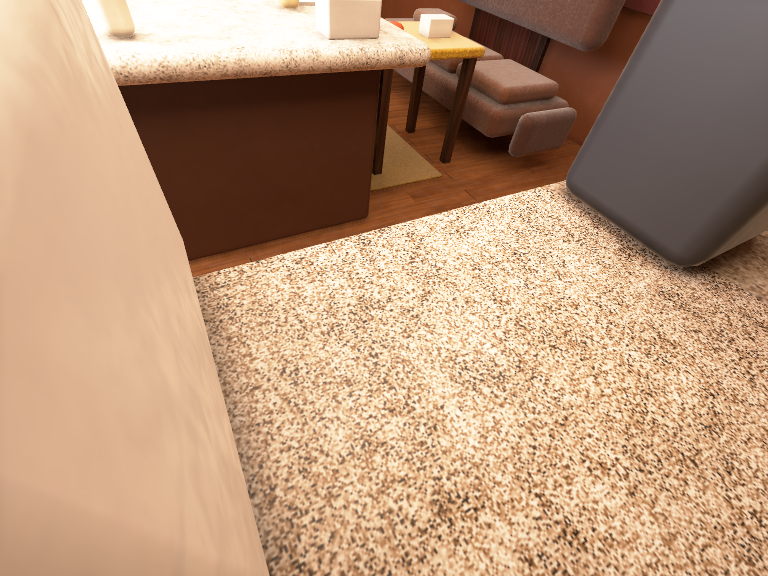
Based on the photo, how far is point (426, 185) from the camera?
8.046ft

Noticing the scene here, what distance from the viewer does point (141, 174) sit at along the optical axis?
0.308 meters

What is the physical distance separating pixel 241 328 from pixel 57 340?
1.268 ft

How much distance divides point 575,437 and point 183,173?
1.599 m

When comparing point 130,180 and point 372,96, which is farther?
point 372,96

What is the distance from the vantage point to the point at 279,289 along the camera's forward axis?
1.639 feet

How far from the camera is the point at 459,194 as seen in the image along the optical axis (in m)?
2.420

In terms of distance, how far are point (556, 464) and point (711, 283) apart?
1.600 feet

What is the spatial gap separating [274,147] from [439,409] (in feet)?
4.821

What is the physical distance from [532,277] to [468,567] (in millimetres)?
407

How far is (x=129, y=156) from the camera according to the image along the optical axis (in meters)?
0.275

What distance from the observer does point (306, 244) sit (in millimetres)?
1927

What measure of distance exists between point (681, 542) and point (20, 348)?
51.1cm

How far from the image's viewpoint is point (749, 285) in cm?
61.6

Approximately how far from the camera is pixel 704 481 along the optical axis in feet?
1.258

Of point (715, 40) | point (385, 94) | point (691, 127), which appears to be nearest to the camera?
point (715, 40)

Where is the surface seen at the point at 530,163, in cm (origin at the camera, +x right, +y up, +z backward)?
(118.2, 100.4, -283.3)

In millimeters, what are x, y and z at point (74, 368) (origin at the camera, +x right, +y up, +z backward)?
(-75, -19, -85)

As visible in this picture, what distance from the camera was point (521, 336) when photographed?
48.9cm

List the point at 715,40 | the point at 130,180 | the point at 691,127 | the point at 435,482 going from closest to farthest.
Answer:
the point at 130,180
the point at 435,482
the point at 715,40
the point at 691,127

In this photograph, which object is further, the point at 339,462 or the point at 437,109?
the point at 437,109

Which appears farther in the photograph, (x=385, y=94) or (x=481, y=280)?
(x=385, y=94)

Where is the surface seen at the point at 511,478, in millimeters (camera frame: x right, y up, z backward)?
(132, -198, -365)
